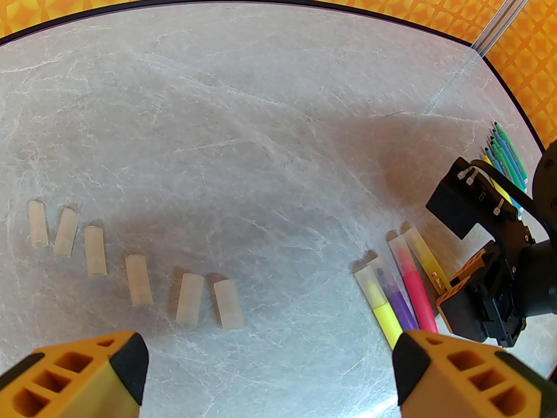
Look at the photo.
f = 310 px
The purple pen located at (407,323) sits 0.191 meters from the gripper's fingertips.
Lining my fingers up with the yellow pen located at (379,303) takes a sideways move of 0.104 meters to the right.
The remaining forward travel before the fingers are even with the yellow pen located at (379,303) is 0.096 meters.
